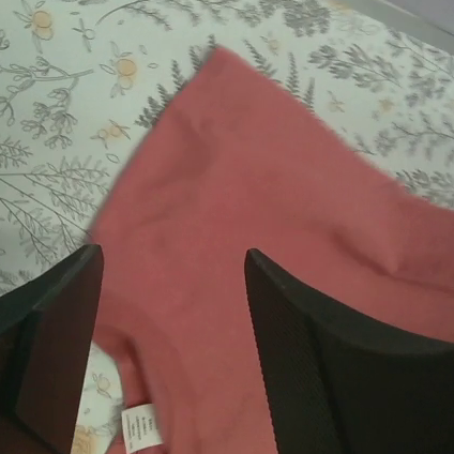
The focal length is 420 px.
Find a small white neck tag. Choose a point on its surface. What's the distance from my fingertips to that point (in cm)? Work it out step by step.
Where the fingertips would meet: pixel (169, 257), depth ≈ 14.9 cm
Small white neck tag: pixel (142, 427), depth ≈ 27.7 cm
Ahead = object depth - fingertip depth = 27.7 - 14.9 = 12.8 cm
Right of the fingertips ≈ -1.9 cm
Down from the fingertips ≈ 12.9 cm
Straight-line distance = sqrt(ahead^2 + right^2 + down^2) = sqrt(12.8^2 + (-1.9)^2 + 12.9^2) = 18.3 cm
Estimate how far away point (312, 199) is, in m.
0.322
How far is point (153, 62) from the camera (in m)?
0.284
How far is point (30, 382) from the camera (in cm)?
8.0
